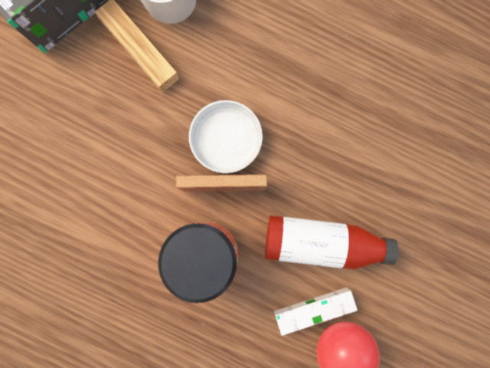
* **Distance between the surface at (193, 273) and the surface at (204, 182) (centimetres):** 10.0
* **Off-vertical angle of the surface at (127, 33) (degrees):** 90
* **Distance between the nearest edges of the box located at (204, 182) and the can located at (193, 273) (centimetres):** 3.7
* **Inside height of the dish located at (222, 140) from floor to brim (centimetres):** 1.9
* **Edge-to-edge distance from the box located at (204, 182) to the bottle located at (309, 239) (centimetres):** 3.1
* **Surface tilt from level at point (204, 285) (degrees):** 0
